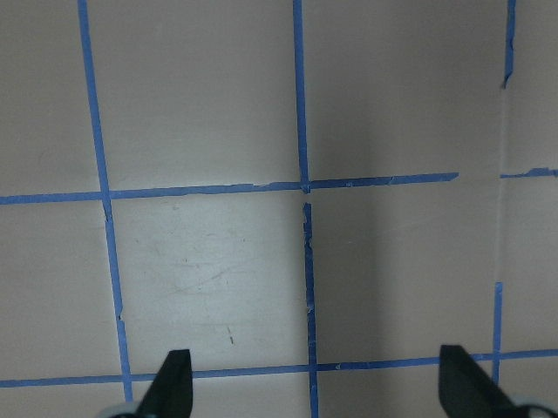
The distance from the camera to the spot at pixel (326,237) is 49.9 centimeters.
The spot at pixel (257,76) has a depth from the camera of 46.7 centimeters.
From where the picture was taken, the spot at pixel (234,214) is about 49.2 centimeters away.
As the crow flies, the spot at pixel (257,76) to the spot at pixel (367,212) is 20.8 centimeters.
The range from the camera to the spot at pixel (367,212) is 49.5 centimeters.
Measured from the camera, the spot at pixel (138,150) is 47.7 centimeters away.
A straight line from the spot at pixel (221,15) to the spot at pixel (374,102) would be 20.1 centimeters long.
